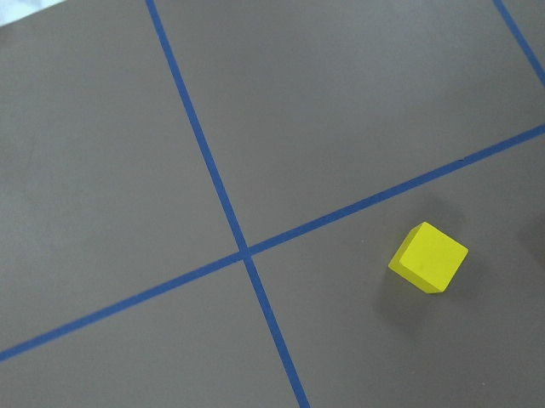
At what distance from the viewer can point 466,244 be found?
1.407 feet

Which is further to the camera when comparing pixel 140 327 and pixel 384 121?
pixel 384 121

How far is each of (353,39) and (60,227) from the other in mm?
410

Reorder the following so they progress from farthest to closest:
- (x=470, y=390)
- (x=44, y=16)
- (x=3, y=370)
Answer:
1. (x=44, y=16)
2. (x=3, y=370)
3. (x=470, y=390)

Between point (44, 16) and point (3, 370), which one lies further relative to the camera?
point (44, 16)

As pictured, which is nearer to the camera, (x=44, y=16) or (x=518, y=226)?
(x=518, y=226)

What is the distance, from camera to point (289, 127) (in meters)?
0.46

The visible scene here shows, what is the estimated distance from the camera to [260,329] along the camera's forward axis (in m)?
0.42

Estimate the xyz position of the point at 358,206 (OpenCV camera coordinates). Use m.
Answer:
(0.096, 0.001, 0.442)

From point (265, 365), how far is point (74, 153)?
0.33 meters

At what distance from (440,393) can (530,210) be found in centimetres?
21.9

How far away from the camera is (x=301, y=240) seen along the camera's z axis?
438mm

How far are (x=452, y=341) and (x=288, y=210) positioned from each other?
0.725 ft

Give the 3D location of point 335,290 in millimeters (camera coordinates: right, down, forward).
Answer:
(69, 92, 427)

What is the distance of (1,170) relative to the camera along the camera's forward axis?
47.0cm

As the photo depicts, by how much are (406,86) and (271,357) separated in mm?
344

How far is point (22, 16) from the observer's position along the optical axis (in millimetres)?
505

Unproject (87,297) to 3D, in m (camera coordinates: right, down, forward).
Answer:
(-0.205, 0.103, 0.438)

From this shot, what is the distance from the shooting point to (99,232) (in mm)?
451

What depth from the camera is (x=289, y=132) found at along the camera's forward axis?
1.512 feet

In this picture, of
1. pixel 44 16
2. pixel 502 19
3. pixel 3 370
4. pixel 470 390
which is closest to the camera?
pixel 470 390

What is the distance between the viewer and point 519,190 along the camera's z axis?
0.44 meters

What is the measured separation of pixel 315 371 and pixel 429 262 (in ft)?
0.54
